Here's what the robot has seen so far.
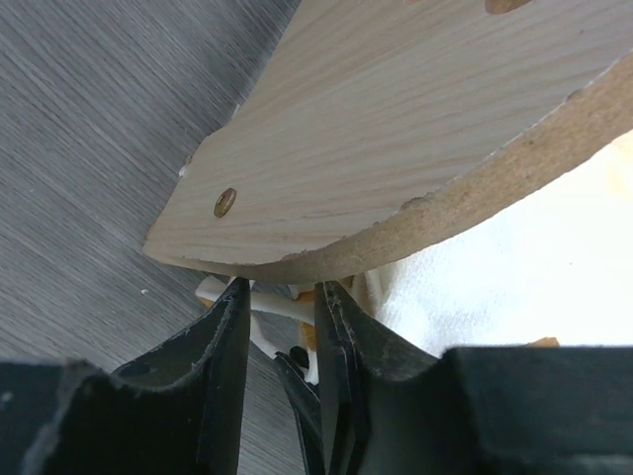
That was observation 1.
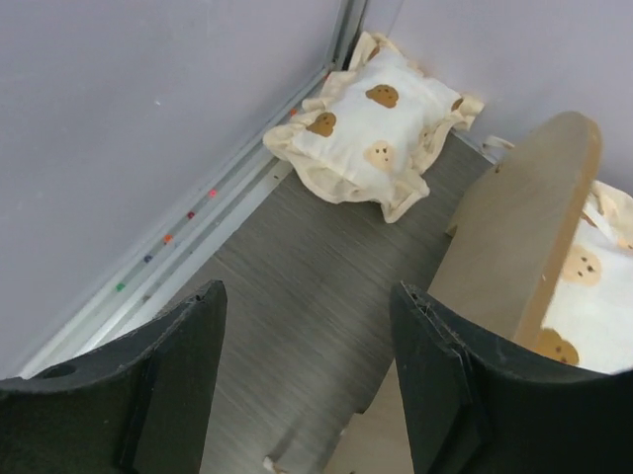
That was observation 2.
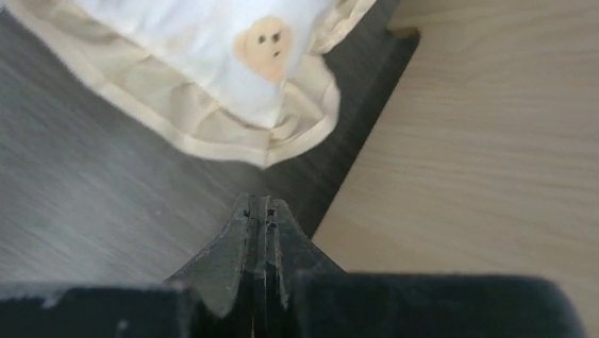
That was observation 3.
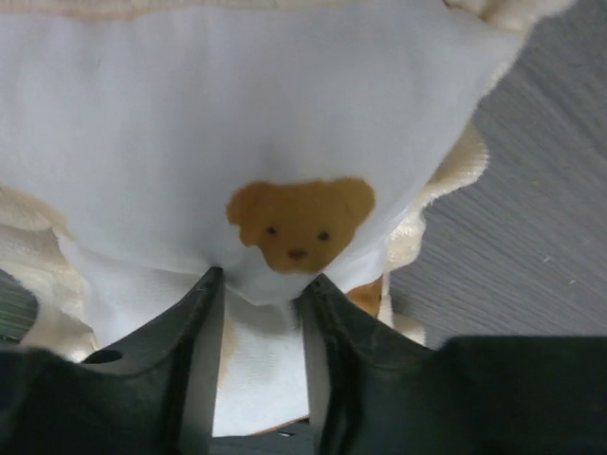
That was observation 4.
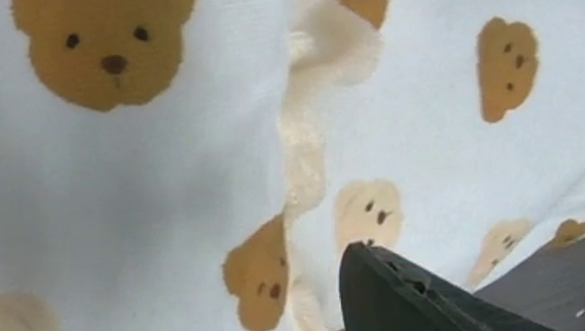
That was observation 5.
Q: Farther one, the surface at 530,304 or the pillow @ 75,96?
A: The surface at 530,304.
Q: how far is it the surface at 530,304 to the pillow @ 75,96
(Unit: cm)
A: 57.0 cm.
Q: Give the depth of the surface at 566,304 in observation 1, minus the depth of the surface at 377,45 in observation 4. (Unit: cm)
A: 2.8 cm.
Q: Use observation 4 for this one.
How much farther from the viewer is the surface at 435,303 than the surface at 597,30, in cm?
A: 7.9 cm.
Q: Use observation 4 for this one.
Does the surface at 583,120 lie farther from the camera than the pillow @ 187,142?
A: Yes.
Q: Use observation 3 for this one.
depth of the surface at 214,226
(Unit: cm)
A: 32.2 cm.
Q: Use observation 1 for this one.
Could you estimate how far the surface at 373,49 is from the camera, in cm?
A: 12.7 cm.
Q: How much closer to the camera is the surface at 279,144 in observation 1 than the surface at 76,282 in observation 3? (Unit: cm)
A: 13.3 cm.
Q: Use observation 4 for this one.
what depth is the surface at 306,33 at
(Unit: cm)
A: 10.8 cm.
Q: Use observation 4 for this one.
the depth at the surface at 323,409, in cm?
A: 10.5 cm.
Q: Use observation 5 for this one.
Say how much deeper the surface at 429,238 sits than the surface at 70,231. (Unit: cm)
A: 13.3 cm.
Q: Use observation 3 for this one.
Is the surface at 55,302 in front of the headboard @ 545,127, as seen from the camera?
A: Yes.
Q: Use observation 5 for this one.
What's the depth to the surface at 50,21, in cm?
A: 14.6 cm.
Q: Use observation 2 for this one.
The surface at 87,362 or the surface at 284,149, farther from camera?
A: The surface at 284,149.
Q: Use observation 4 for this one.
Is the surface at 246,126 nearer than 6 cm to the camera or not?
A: No.
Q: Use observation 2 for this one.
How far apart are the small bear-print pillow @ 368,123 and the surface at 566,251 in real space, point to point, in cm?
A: 29.4 cm.
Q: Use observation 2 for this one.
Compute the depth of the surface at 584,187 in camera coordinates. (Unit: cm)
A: 27.1 cm.
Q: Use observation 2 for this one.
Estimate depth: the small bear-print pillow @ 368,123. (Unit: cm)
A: 49.6 cm.
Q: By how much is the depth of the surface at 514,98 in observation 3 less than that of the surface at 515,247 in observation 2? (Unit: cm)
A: 6.0 cm.
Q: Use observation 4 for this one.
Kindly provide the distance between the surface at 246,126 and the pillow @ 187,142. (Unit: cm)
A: 1.7 cm.
